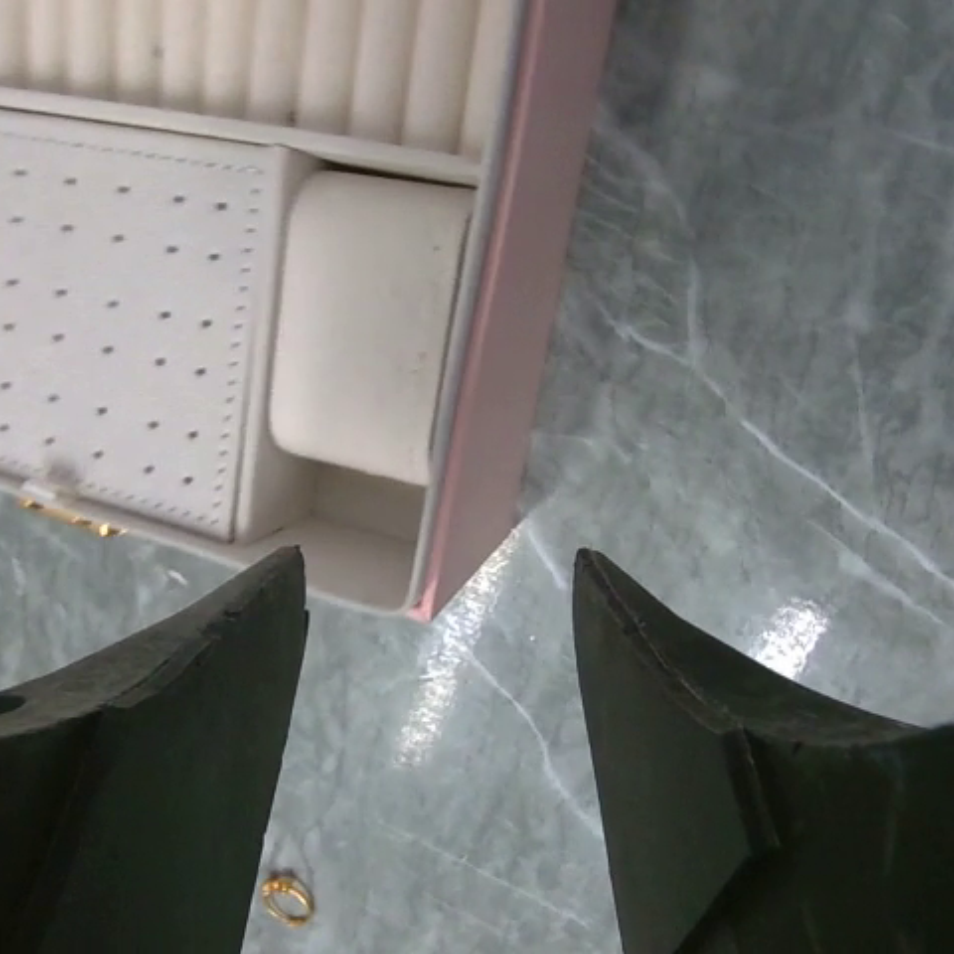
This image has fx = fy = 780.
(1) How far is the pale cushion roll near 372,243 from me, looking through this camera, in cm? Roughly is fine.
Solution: 18 centimetres.
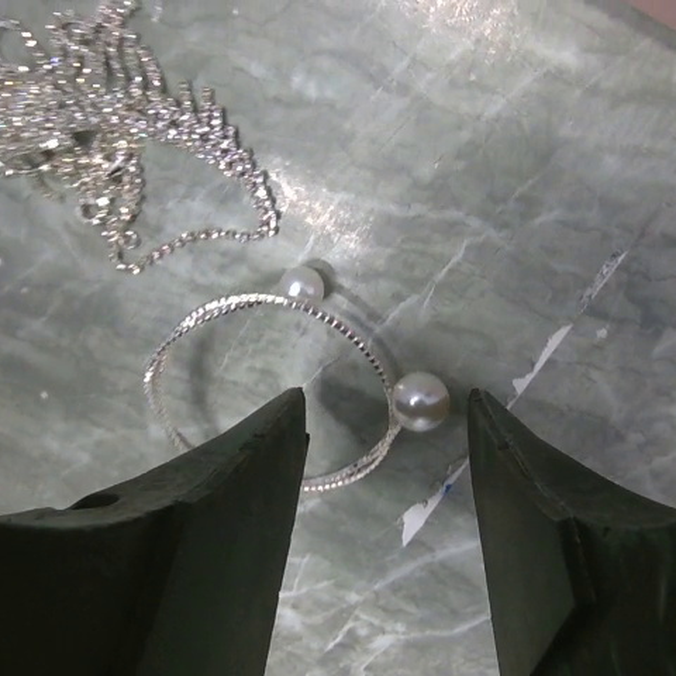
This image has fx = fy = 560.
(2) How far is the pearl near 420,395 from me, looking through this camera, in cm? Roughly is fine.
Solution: 15 centimetres.
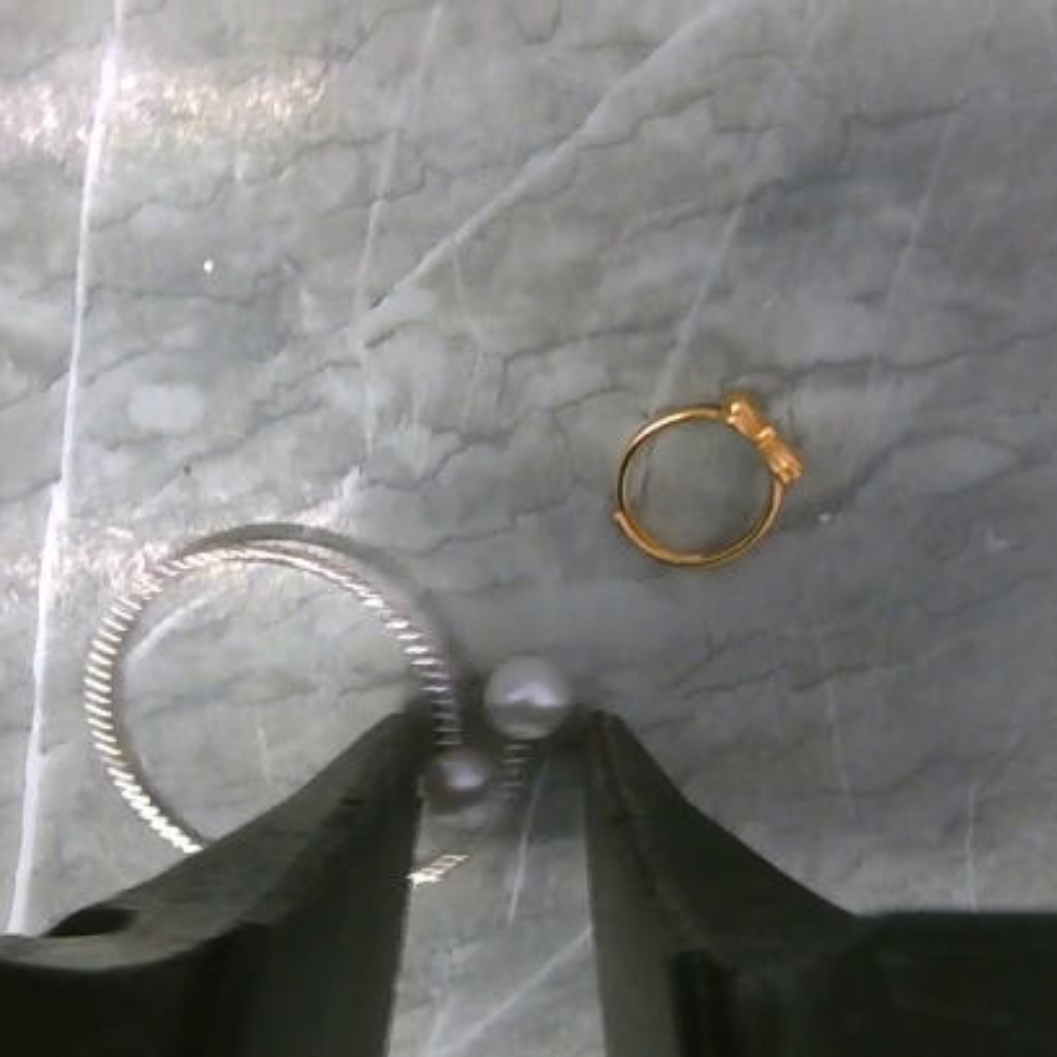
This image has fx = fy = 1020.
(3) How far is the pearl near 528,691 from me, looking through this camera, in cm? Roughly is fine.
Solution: 14 centimetres.
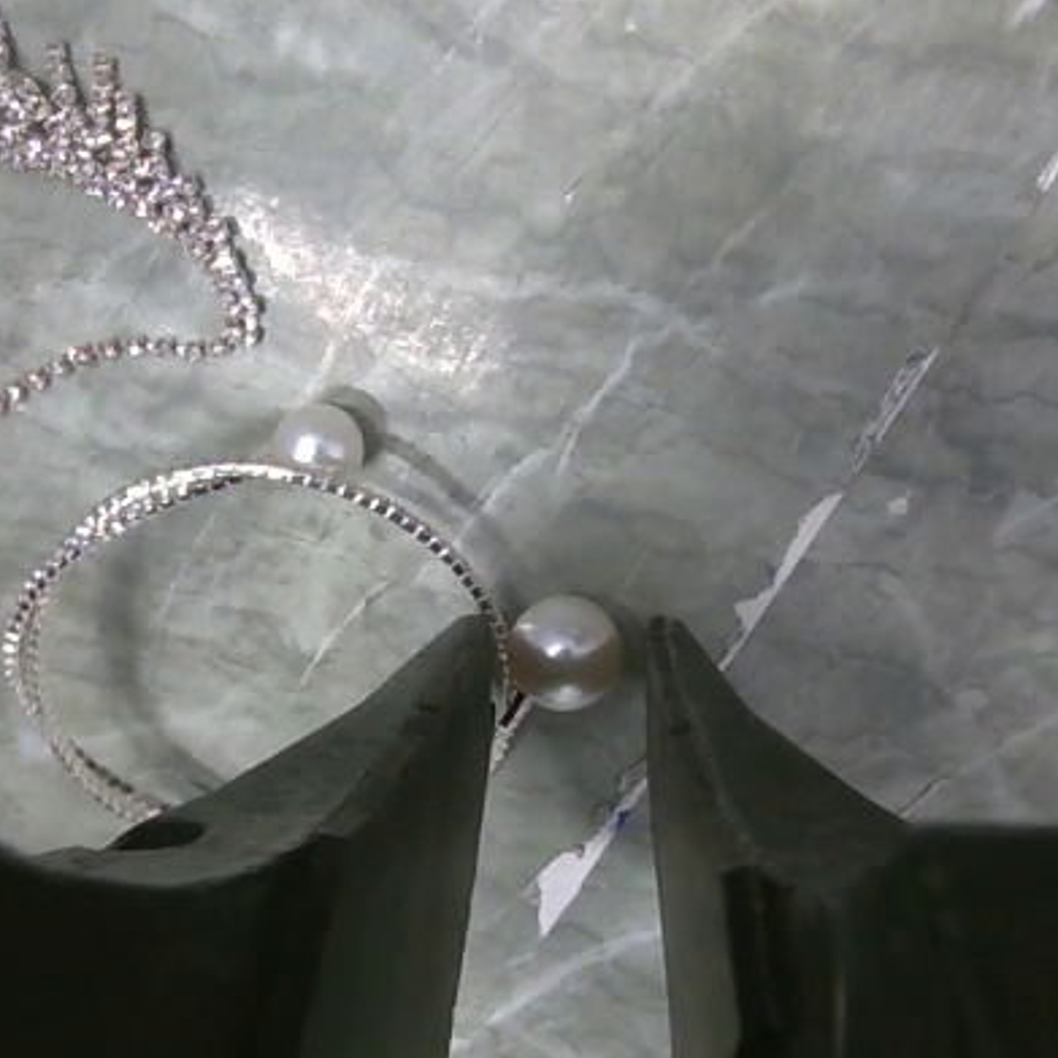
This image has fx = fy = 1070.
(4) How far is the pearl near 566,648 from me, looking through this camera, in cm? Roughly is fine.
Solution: 14 centimetres.
